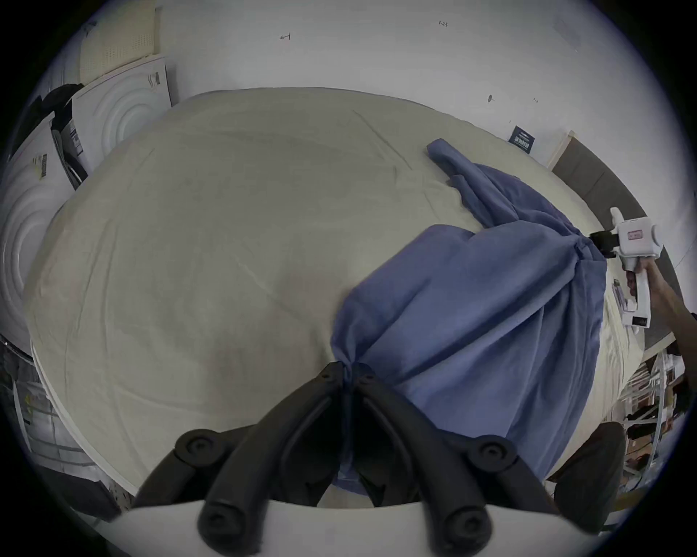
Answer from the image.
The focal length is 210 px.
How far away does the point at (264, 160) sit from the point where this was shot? It's about 19.9 centimetres away.
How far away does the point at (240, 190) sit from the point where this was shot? It's about 16.9 centimetres away.
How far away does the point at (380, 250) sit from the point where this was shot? It's about 15.9 centimetres away.
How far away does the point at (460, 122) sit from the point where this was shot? It's about 60.8 centimetres away.
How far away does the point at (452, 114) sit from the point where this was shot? It's about 69.6 centimetres away.
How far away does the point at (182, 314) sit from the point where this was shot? It's about 10.9 centimetres away.
